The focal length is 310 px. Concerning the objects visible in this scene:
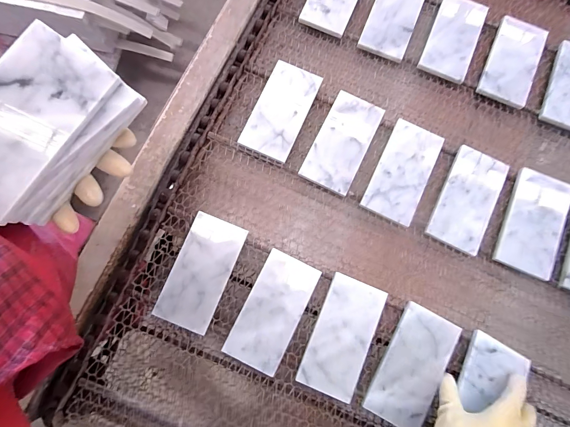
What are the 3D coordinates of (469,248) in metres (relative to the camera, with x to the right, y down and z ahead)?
(0.274, 0.052, 0.461)

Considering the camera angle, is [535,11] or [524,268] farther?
[535,11]

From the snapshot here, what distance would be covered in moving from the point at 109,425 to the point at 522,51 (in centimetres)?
91.4

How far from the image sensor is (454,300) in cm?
47.2

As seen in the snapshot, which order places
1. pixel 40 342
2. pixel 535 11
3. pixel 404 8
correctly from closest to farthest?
pixel 40 342 → pixel 404 8 → pixel 535 11

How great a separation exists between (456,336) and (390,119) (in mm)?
347

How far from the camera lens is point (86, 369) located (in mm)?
432

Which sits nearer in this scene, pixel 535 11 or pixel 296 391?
pixel 296 391

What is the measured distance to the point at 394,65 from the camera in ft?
1.773

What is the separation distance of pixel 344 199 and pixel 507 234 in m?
0.256

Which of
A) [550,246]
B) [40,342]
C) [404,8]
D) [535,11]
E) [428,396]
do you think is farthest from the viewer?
[535,11]

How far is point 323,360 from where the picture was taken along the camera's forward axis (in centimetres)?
42.7

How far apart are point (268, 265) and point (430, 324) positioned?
0.800ft

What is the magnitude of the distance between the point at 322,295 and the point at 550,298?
0.352 metres

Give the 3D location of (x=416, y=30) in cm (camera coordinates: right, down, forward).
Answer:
(23.4, -32.4, 55.1)

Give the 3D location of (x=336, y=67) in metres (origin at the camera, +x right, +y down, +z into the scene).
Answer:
(0.090, -0.253, 0.536)

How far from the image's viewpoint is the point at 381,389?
42.7cm

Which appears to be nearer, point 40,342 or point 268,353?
point 40,342

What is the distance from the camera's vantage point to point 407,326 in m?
0.437

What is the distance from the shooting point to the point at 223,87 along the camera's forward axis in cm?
50.6

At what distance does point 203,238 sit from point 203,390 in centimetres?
23.2

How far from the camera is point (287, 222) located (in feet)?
1.554

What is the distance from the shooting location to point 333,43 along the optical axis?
547mm
